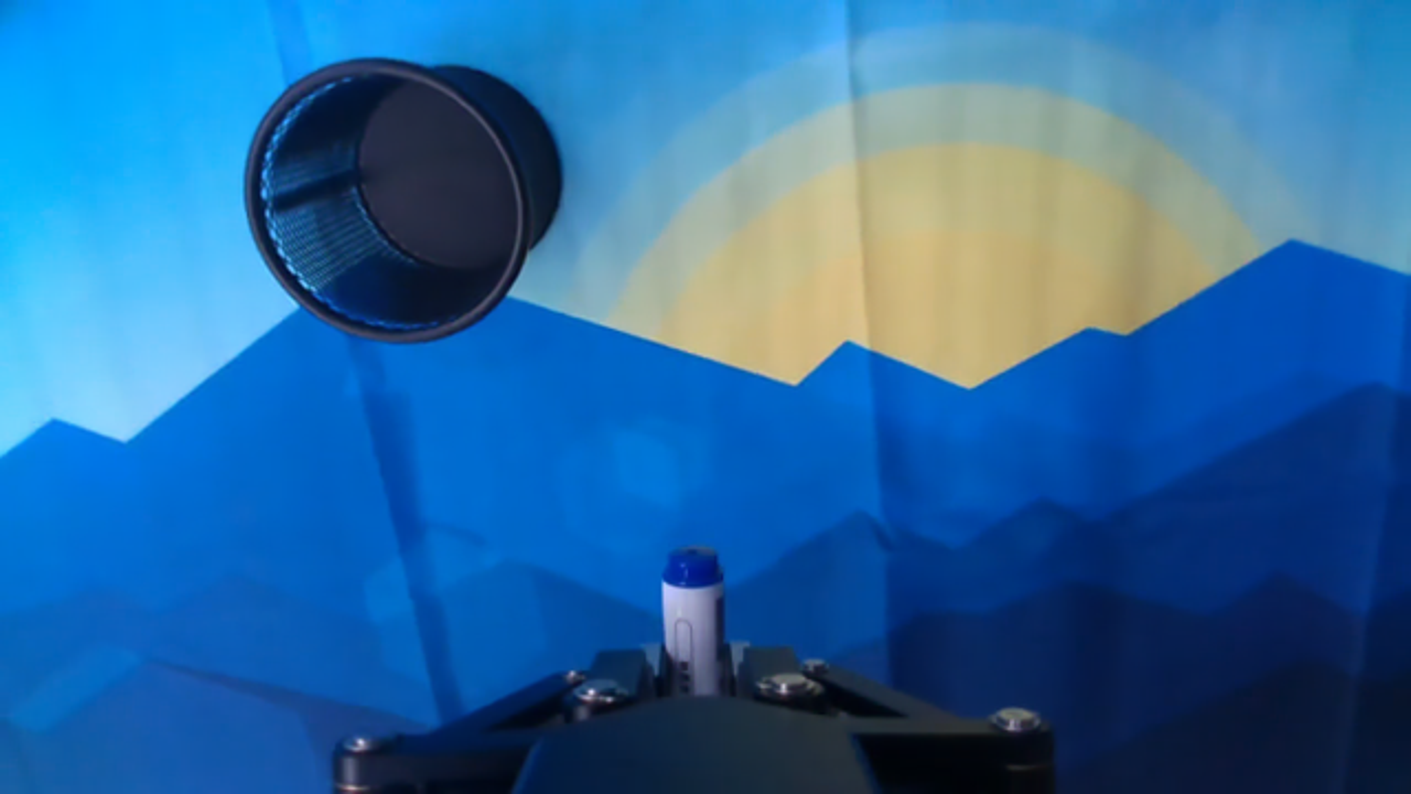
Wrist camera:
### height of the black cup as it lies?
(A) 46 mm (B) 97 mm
B

